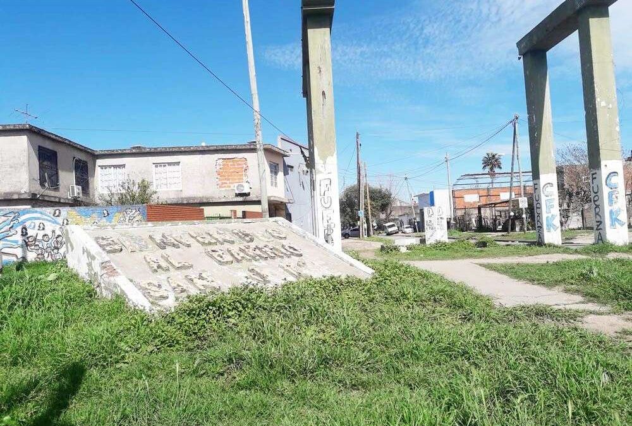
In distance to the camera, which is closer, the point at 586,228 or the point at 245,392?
the point at 245,392

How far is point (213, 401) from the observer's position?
356cm

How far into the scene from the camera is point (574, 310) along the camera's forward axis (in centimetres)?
593

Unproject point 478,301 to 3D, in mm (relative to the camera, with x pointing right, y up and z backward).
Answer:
(2344, -1274, -6387)

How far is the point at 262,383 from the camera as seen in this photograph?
386 centimetres

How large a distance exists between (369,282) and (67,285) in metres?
4.66

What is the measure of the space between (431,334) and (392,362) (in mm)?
717

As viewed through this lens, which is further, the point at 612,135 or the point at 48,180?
the point at 48,180

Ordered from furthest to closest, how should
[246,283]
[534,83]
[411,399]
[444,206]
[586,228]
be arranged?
[586,228] → [444,206] → [534,83] → [246,283] → [411,399]

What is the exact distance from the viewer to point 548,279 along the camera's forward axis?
8.57 m

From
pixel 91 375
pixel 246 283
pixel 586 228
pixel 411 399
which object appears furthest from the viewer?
pixel 586 228

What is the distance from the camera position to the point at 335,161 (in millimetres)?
13609

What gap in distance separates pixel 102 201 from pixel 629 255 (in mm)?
22858

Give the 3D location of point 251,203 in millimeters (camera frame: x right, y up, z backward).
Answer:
(-3630, 536, -25094)

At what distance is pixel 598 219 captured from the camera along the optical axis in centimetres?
1504

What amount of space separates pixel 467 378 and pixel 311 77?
1166cm

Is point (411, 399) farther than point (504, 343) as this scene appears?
No

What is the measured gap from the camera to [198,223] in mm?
9406

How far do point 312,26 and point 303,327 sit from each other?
37.3 feet

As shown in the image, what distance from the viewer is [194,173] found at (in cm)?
2486

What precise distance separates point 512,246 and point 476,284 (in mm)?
9670

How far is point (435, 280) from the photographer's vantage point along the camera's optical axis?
805 cm

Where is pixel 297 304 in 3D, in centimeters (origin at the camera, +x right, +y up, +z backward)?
(-23, -117, -568)
